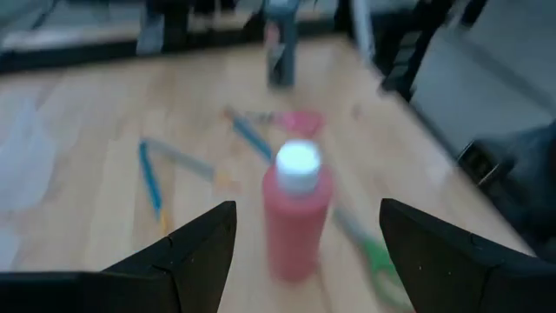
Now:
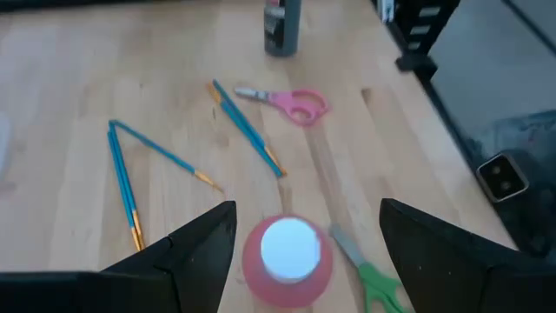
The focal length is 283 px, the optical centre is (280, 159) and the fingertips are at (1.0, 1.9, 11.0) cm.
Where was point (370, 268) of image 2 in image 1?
[372, 242]
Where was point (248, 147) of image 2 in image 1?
[256, 155]
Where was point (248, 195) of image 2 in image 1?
[259, 192]
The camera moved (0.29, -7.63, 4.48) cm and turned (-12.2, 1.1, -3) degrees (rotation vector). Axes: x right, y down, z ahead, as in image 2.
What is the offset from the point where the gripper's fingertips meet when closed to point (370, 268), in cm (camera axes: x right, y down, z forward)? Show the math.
In image 1: (372, 242)
Lens distortion: small
Corrected for the turn = (372, 242) rotated by (12.2, -1.1, 3) degrees = (360, 184)
Shift in y = 184 - 268 = -84 px
Pixels from centre = 184 - 159 = 25 px
Depth = (focal length × move down - pixels from centre × move ahead) / shift = (283 × (-7.63) - 25 × 4.48) / (-84) = (-2159.29 - 112) / (-84) = -2271.29 / (-84) = 27.0 cm
Right of the camera ≈ 8.7 cm
Down from the camera ≈ 10.5 cm
From the fingertips = (right, down, depth) - fingertips = (8.7, 10.5, 27.0) - (1.0, 1.9, 11.0) = (7.7, 8.6, 16.0) cm
Between the fingers? no
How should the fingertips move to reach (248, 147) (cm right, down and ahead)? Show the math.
In image 1: (256, 155)
Lens distortion: small
Corrected for the turn = (256, 155) rotated by (12.2, -1.1, 3) degrees = (252, 92)
Shift in y = 92 - 147 = -55 px
Pixels from centre = 92 - 159 = -67 px
Depth = (focal length × move down - pixels from centre × move ahead) / shift = (283 × (-7.63) - (-67) × 4.48) / (-55) = (-2159.29 - (-300.16)) / (-55) = -1859.13 / (-55) = 33.8 cm
Right of the camera = (x - centre x) × depth / focal length = (248 - 280) × 33.8 / 283 = -3.8 cm
Down from the camera = (y - centre y) × depth / focal length = (147 - 159) × 33.8 / 283 = -1.4 cm
From the fingertips = (right, down, depth) - fingertips = (-3.8, -1.4, 33.8) - (1.0, 1.9, 11.0) = (-4.8, -3.3, 22.8) cm
Between the fingers? no
